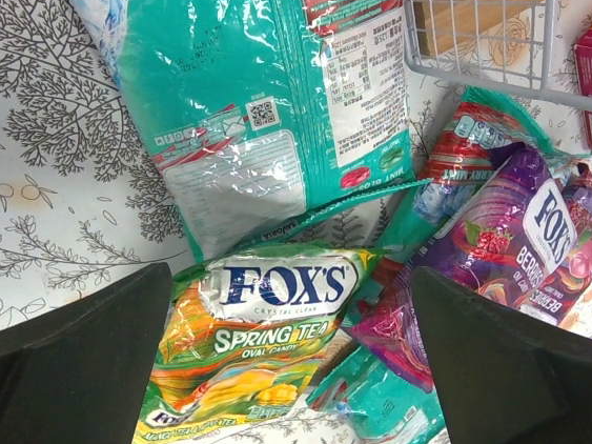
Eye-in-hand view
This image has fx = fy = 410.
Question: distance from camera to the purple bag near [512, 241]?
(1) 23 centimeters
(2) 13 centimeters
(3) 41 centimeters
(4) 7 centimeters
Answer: (1) 23 centimeters

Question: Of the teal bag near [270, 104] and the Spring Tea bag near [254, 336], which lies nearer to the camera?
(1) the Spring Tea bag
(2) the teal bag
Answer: (2) the teal bag

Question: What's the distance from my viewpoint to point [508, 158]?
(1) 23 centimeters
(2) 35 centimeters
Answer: (1) 23 centimeters

